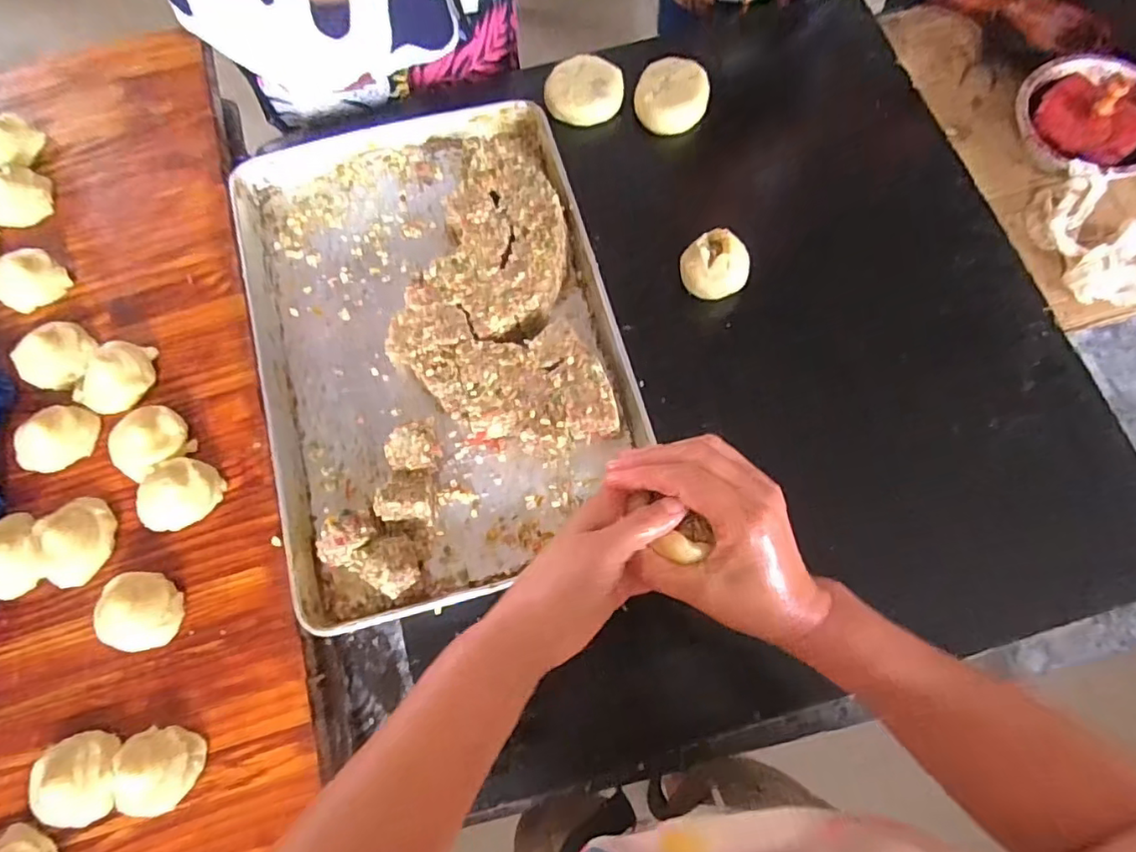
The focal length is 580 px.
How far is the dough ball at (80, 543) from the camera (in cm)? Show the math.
Endpoints: (75, 499), (74, 588)
Actual size ≈ 9.4 cm
Size in the image = sqrt((75 - 74)^2 + (588 - 499)^2) = 89 px
Depth = focal length * actual size / size in the image = 580 * 9.4 / 89 = 61.3 cm
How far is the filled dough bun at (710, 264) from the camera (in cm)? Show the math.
Endpoints: (714, 228), (714, 301)
Actual size ≈ 8.9 cm
Size in the image = 301 - 228 = 73 px
Depth = focal length * actual size / size in the image = 580 * 8.9 / 73 = 70.7 cm
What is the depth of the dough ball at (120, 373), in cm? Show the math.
Endpoints: (77, 384), (155, 384)
Actual size ≈ 8.8 cm
Size in the image = 155 - 77 = 78 px
Depth = focal length * actual size / size in the image = 580 * 8.8 / 78 = 65.4 cm
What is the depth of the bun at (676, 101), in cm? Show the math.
Endpoints: (672, 56), (672, 136)
Actual size ≈ 10.9 cm
Size in the image = 136 - 56 = 80 px
Depth = focal length * actual size / size in the image = 580 * 10.9 / 80 = 79.0 cm
